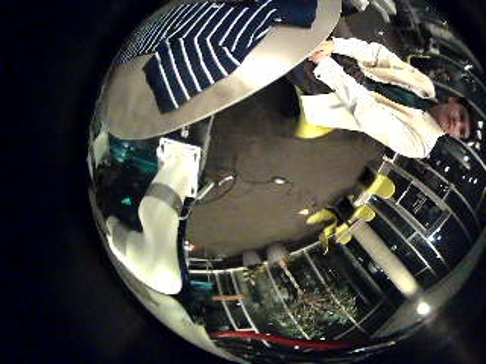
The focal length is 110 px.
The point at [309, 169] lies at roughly 1.5 meters from the camera.
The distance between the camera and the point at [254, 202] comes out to 1.4 meters.
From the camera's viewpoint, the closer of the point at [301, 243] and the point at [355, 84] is the point at [355, 84].
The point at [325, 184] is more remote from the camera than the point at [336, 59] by 1.5 meters.
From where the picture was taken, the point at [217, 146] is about 0.9 meters away.
